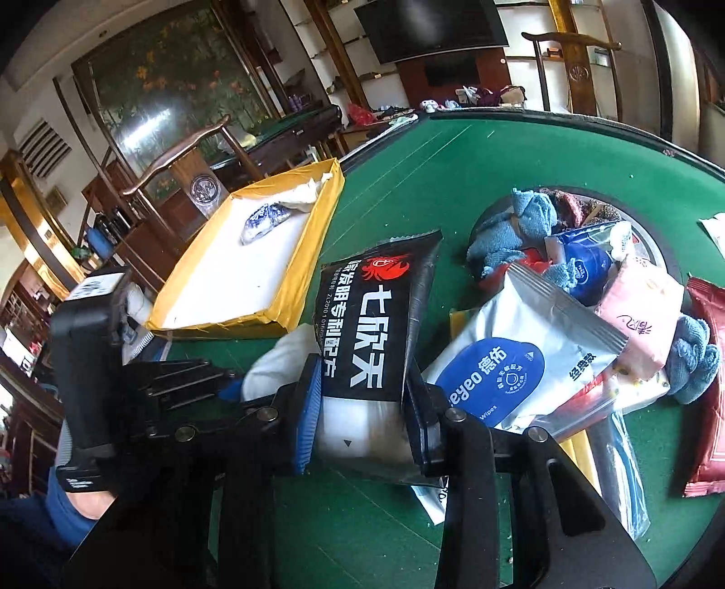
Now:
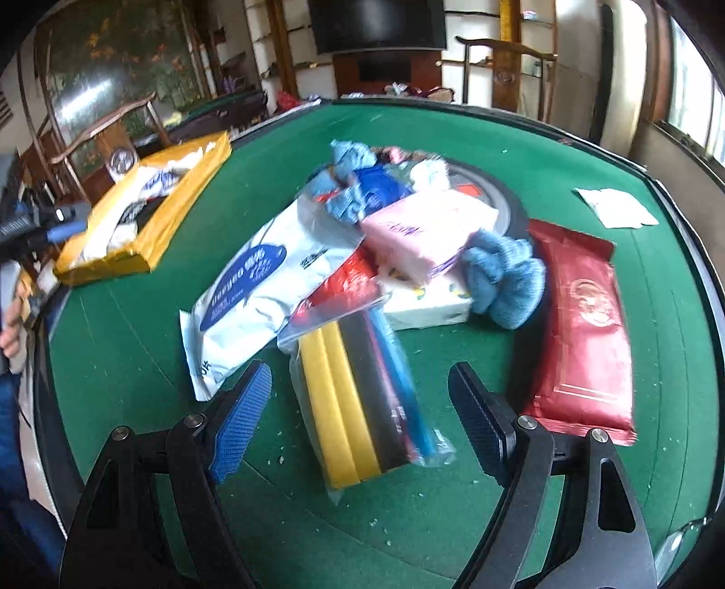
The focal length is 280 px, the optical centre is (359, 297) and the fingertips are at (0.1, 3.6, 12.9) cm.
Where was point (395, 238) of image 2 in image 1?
[632, 337]
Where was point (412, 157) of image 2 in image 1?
[592, 209]
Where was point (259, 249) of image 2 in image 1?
[494, 346]
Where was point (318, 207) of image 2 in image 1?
[549, 290]
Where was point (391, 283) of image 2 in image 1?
[616, 378]
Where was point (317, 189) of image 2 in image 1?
[501, 244]
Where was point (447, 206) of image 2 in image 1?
[656, 288]
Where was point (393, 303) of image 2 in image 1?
[620, 400]
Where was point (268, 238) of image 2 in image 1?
[499, 330]
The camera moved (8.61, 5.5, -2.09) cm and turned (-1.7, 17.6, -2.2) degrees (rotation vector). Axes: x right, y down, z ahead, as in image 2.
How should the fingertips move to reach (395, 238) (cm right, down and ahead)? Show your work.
In image 1: (632, 337)
Lens distortion: too large to triangulate
Depth by eye ≈ 15.2 cm
Right of the camera = (x - centre x) × depth / focal length = (395 - 359) × 15.2 / 280 = 2.0 cm
Down from the camera = (y - centre y) × depth / focal length = (238 - 297) × 15.2 / 280 = -3.2 cm
Offset = (right, down, depth) - fingertips = (2.0, -3.2, 15.2) - (0.1, 3.6, 12.9) = (1.9, -6.8, 2.3) cm
If I closed now, would that point be between the fingertips? no
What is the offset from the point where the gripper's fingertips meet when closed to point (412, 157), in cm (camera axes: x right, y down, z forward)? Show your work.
In image 1: (592, 209)
Lens distortion: too large to triangulate
Depth by eye ≈ 22.9 cm
Right of the camera ≈ 4.9 cm
Down from the camera ≈ -12.7 cm
Offset = (right, down, depth) - fingertips = (4.9, -12.7, 22.9) - (0.1, 3.6, 12.9) = (4.8, -16.3, 10.0) cm
If I closed now, would that point be between the fingertips? no
